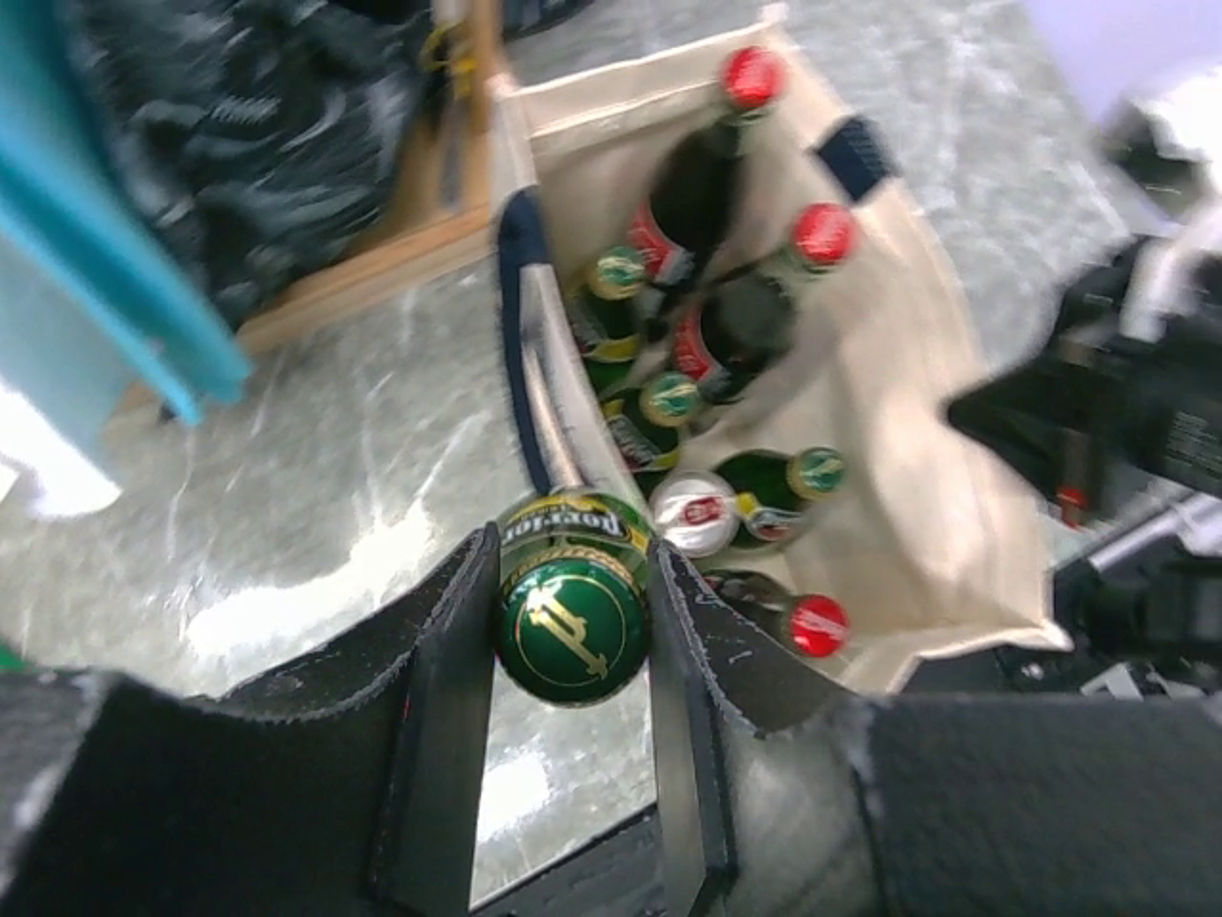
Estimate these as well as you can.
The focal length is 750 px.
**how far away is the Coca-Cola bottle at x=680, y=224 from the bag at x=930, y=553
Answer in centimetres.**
Taking depth into account, the bag at x=930, y=553 and the Coca-Cola bottle at x=680, y=224 are 22 centimetres apart.

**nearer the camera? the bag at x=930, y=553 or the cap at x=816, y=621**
Comparing the bag at x=930, y=553 with the cap at x=816, y=621, the nearer to the camera is the cap.

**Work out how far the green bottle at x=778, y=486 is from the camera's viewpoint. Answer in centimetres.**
The green bottle at x=778, y=486 lies at roughly 44 centimetres from the camera.

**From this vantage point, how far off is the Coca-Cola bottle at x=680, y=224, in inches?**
In camera coordinates, the Coca-Cola bottle at x=680, y=224 has a depth of 16 inches.

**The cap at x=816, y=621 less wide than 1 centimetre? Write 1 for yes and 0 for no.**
0

